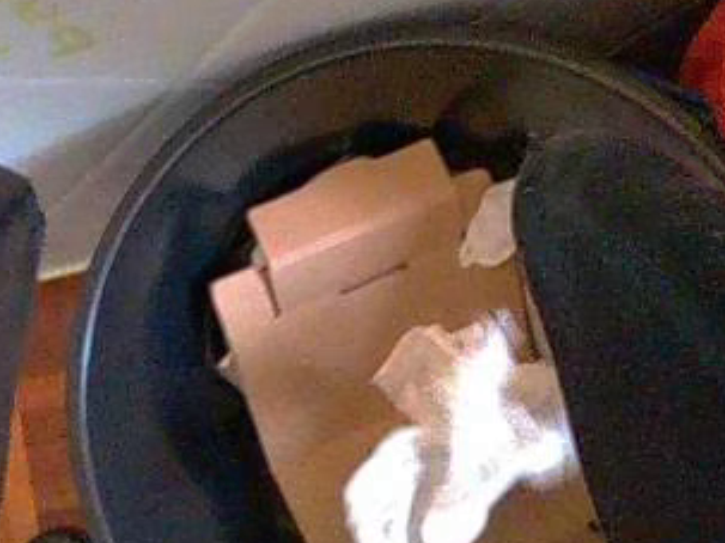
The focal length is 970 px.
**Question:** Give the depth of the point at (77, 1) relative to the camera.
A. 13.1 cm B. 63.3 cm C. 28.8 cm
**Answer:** C.

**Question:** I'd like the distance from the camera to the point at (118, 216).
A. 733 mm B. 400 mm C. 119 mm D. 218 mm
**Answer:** B.

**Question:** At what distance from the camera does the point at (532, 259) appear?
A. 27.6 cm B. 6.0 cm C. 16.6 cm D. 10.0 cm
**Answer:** D.

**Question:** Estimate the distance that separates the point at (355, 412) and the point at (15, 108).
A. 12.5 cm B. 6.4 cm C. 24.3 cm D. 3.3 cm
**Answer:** C.

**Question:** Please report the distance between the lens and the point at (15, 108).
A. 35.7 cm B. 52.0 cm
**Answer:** A.

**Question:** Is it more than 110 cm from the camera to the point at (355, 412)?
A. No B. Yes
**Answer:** A.

